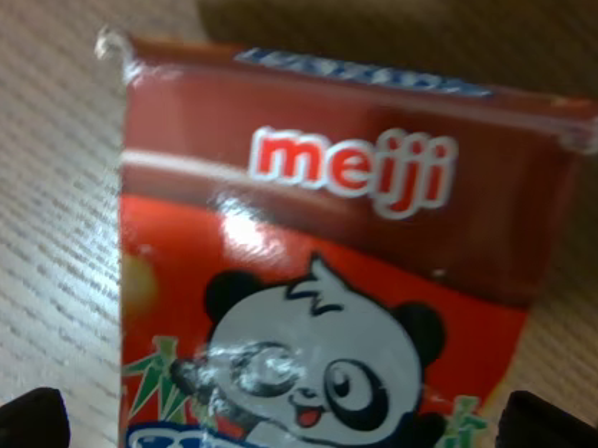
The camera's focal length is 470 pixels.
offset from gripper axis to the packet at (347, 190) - 9 mm right; 54 mm up
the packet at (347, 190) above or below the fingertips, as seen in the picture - above
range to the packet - 57 mm
